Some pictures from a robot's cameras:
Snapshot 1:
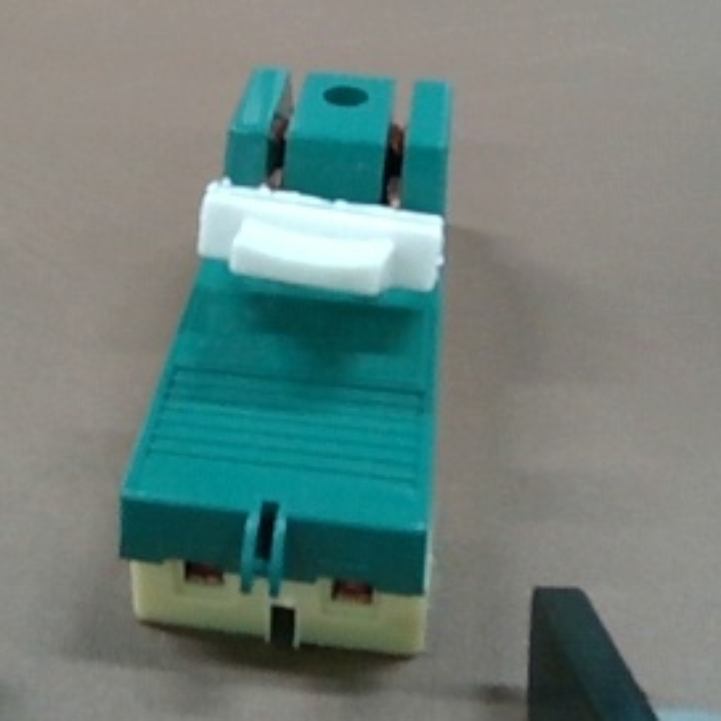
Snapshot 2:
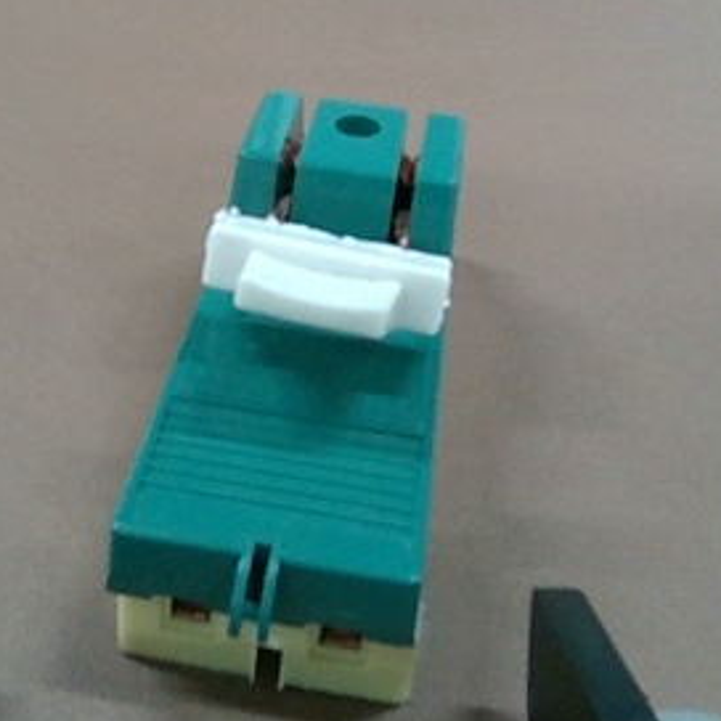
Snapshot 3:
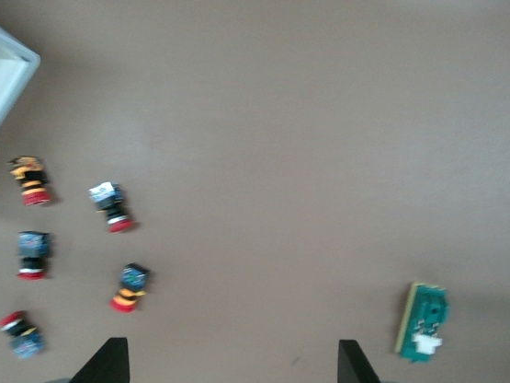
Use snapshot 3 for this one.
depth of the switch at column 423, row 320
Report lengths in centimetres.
53.6 cm
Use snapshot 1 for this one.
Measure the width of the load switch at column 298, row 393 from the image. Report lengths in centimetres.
4.2 cm
